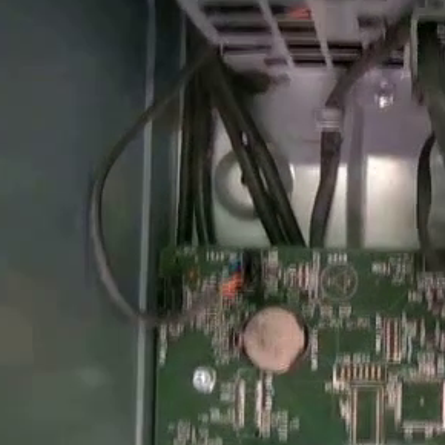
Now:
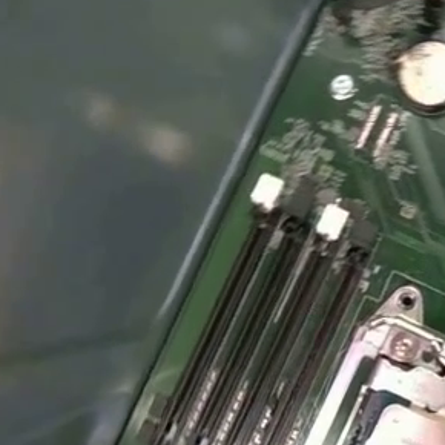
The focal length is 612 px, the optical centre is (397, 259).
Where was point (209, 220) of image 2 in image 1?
out of view
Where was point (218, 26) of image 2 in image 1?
out of view
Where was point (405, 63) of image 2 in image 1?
[247, 340]
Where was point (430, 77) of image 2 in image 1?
[274, 342]
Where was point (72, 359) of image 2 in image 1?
out of view
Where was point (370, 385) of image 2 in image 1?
out of view
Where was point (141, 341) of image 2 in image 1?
out of view
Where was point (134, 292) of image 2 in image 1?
out of view
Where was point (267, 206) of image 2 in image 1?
out of view
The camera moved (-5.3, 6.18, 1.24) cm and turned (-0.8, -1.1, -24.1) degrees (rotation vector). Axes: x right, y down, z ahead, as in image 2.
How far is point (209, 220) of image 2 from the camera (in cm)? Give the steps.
In image 1: out of view, so can't triangulate
Estimated depth ~ 18.3 cm
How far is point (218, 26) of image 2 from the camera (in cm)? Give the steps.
In image 1: out of view, so can't triangulate
Estimated depth ~ 13.5 cm
